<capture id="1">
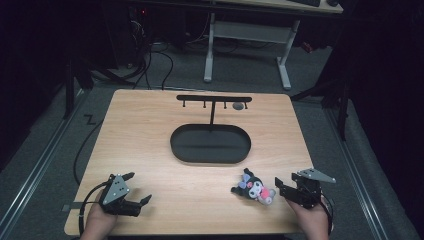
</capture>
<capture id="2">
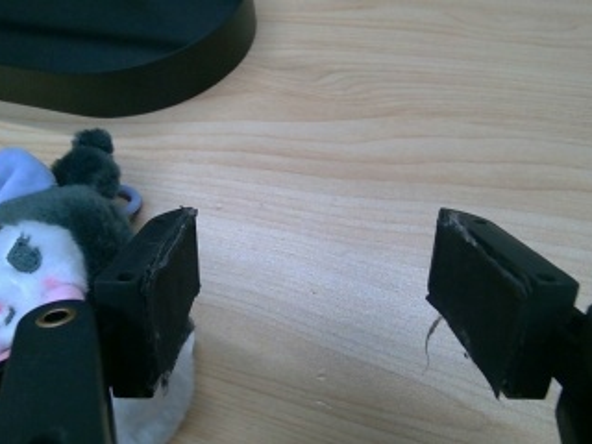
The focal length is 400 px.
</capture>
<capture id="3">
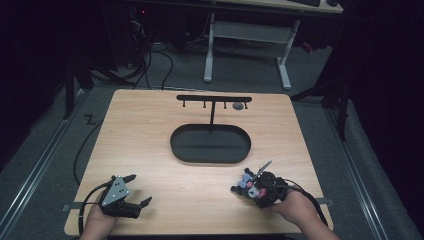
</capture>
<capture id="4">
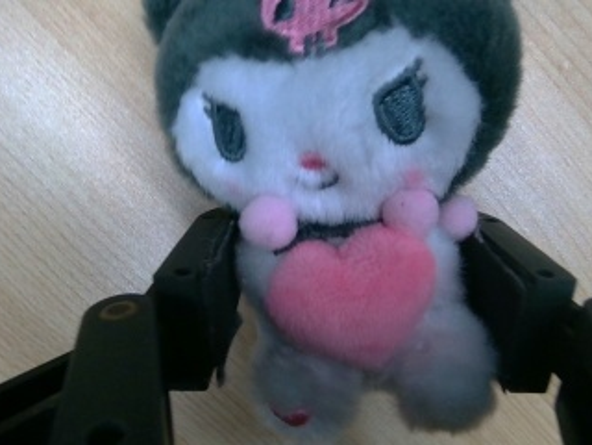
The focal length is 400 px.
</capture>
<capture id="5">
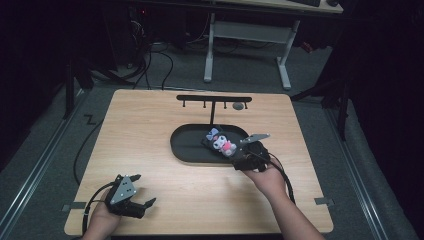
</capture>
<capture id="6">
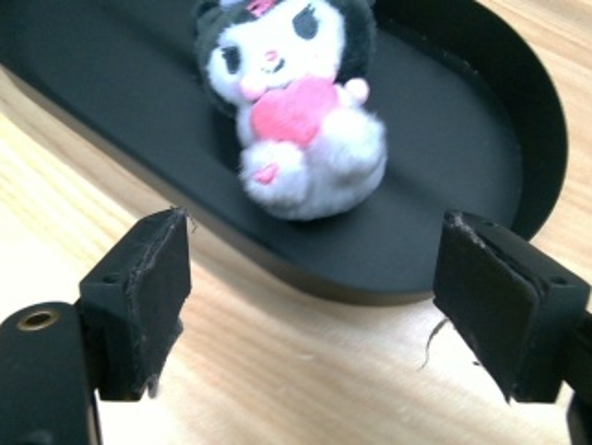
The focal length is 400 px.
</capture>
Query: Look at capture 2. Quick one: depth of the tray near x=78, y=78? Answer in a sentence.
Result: I'd say 197 mm.
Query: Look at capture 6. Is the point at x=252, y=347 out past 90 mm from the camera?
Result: yes
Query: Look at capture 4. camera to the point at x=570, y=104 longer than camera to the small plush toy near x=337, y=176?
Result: yes
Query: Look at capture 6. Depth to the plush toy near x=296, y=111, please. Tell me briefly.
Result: Looks like 136 mm.
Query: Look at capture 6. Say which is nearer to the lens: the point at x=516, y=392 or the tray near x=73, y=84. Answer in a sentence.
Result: The point at x=516, y=392 is the nearer one.
